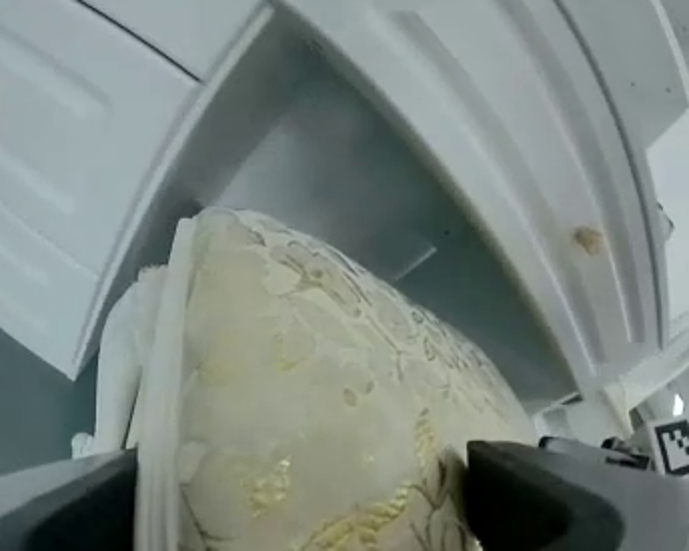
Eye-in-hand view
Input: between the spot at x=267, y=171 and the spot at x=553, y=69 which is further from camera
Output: spot at x=267, y=171
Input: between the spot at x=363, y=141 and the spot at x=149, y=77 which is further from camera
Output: spot at x=363, y=141
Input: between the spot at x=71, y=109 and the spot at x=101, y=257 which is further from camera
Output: spot at x=101, y=257
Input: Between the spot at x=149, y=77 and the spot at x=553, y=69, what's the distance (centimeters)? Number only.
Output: 28.8
